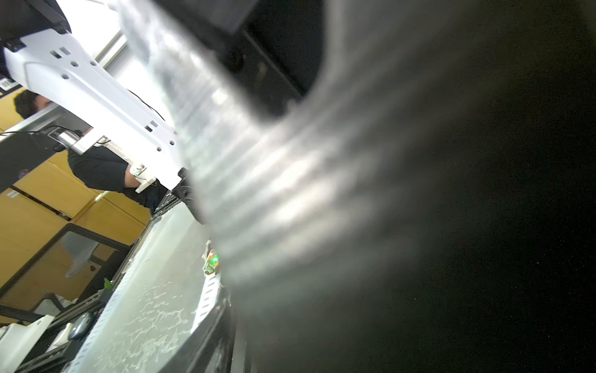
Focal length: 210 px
Pixel (259, 308) appears at a camera distance of 66 millimetres.
In the depth comparison of pixel (74, 106) and pixel (353, 358), the closer one is pixel (353, 358).
Looking at pixel (83, 318) and pixel (327, 358), the camera sits closer to pixel (327, 358).
From the viewpoint of this photo, pixel (258, 332) is 70 millimetres away.
From the viewpoint of this photo, pixel (160, 260) is 521 millimetres away.
